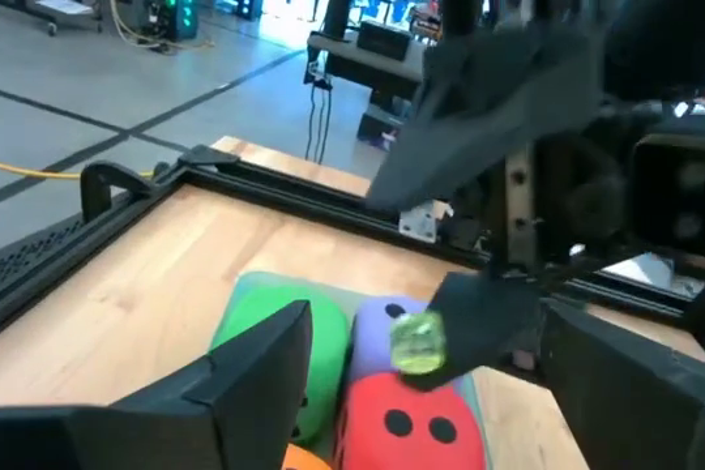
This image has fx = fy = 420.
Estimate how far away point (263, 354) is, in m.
0.076
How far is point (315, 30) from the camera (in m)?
0.920
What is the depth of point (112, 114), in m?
2.547
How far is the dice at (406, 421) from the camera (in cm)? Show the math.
Physical size ~ 8.3 cm
Edges: (338, 421), (475, 421)
Size in the image = 475 - 338 = 137 px
Distance from the camera = focal length * physical size / size in the image = 420 * 8.3 / 137 = 25.4 cm
